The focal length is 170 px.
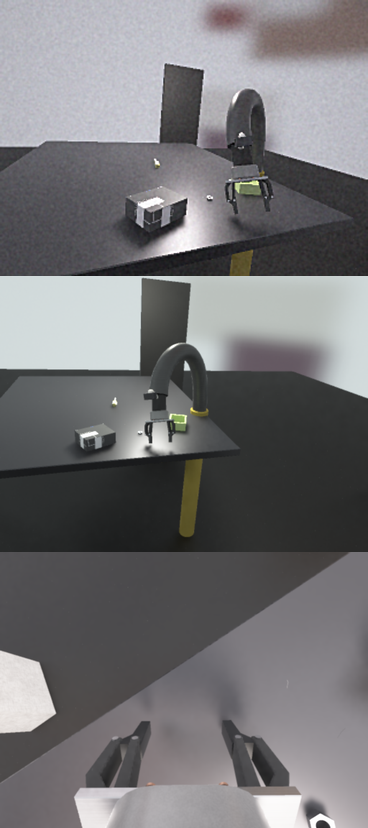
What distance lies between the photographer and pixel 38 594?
146.6cm

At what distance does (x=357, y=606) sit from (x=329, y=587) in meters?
0.031

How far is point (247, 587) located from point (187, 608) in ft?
1.225

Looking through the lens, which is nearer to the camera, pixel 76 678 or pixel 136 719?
pixel 136 719

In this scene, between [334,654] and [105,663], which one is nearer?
[334,654]

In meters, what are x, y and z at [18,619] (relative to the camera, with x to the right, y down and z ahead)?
(-1.419, -0.609, 1.480)

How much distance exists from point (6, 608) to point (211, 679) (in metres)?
2.237

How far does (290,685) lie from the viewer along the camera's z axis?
0.539 ft

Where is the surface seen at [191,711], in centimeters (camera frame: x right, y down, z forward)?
(0.8, 2.3, 18.4)

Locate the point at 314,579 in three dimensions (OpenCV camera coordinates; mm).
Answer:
(132, -111, 174)

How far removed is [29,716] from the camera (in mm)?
1077

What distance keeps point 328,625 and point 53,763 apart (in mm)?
344

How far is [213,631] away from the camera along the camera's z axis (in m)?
1.014

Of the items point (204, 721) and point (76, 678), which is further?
point (76, 678)

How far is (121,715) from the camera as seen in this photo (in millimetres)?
205

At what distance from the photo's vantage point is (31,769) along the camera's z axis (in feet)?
0.738

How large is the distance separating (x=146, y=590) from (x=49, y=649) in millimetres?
874

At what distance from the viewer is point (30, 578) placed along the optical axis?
1.531 m

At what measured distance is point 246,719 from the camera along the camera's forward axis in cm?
16.9

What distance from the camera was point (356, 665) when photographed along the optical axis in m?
0.153

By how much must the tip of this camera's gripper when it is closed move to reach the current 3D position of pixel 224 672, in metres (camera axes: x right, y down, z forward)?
(0.041, -0.055, 0.016)

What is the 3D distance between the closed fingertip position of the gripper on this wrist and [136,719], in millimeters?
66

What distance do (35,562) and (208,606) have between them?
169.0cm

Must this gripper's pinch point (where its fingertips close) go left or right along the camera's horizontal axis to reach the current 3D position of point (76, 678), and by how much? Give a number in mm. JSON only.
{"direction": "left", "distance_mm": 757}
